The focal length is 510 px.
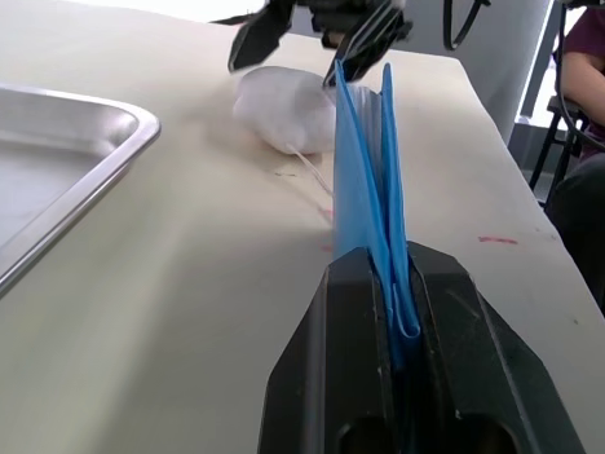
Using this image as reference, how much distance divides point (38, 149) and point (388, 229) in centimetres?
28.0

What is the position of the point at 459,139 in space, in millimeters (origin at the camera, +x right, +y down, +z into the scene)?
(121, -68, 382)

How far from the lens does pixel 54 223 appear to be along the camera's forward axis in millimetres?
204

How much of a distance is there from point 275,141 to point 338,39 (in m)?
0.099

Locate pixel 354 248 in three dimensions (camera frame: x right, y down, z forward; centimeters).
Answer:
(1.0, 0.4, 9.4)

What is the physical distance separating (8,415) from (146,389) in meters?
0.038

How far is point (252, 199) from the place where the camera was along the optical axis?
27.8cm

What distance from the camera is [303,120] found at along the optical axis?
307mm

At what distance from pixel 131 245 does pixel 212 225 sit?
0.039m

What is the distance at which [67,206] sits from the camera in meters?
0.215

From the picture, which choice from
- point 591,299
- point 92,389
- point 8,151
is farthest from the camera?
point 8,151

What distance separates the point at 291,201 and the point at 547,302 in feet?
0.453

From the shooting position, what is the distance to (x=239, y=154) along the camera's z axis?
32.6 centimetres

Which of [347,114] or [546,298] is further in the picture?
[546,298]

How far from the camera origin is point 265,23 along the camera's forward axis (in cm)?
35.8

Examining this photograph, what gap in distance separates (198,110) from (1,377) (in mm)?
262

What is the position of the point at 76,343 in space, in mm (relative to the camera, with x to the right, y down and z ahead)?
(-77, 40, 179)

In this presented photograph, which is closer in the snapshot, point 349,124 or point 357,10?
point 349,124

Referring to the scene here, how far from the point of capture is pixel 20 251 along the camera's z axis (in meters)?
0.183

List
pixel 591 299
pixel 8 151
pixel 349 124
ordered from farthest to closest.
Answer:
pixel 8 151 → pixel 591 299 → pixel 349 124

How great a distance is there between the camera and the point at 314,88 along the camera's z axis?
307 mm

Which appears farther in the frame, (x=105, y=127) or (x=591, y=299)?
(x=105, y=127)

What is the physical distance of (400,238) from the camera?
84mm
